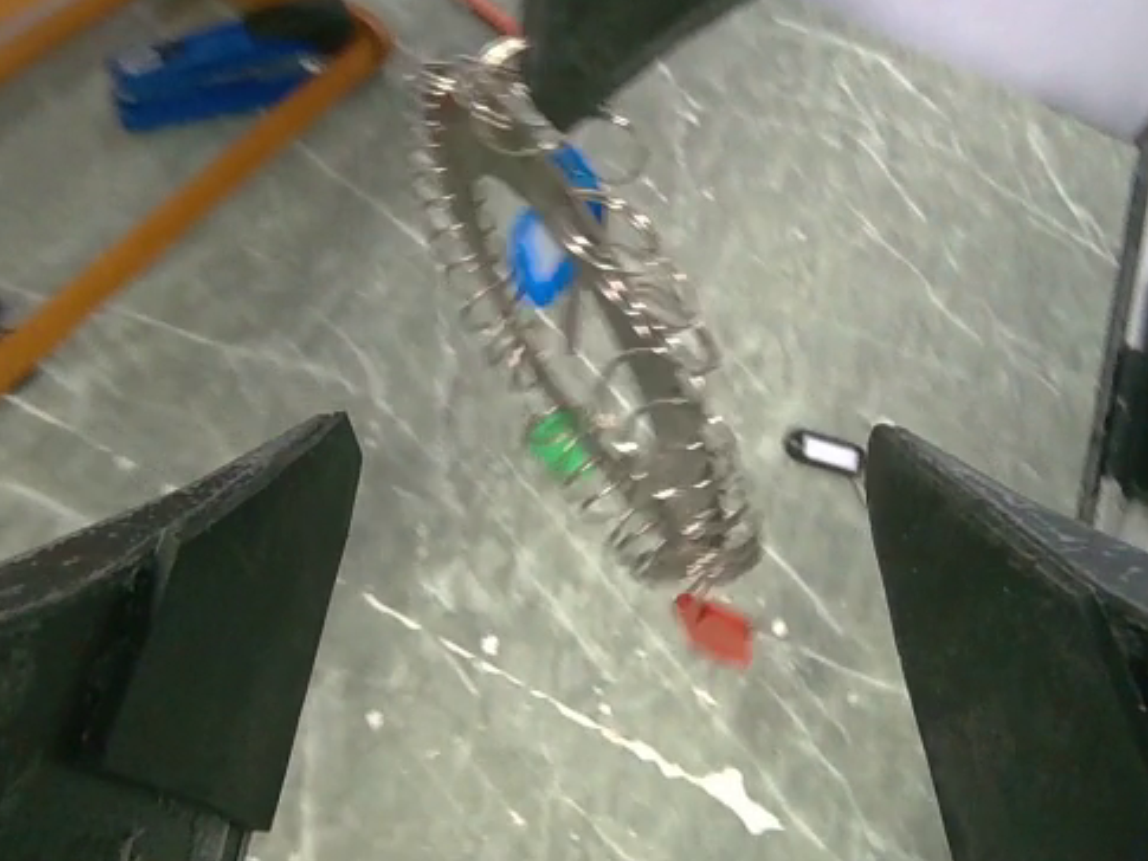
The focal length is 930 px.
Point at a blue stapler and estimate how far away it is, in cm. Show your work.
Position in the image: (244, 65)
Opposite edges: (117, 106), (353, 28)
Apparent size = sqrt((353 - 117)**2 + (106 - 28)**2) = 249 px
Real size ~ 15.2 cm
Distance from the camera = focal length * real size / apparent size = 930 * 15.2 / 249 = 56.8 cm
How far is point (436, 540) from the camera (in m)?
0.457
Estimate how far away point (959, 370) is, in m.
0.575
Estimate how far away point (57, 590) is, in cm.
8.1
